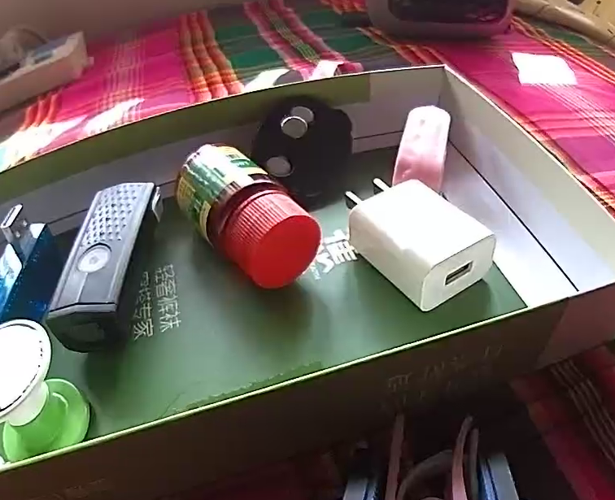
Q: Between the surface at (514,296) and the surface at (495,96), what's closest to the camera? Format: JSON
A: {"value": "surface at (514,296)"}
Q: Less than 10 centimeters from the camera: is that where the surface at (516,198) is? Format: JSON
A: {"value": false}
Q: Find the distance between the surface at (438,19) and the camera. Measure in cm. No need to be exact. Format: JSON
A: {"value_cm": 35}
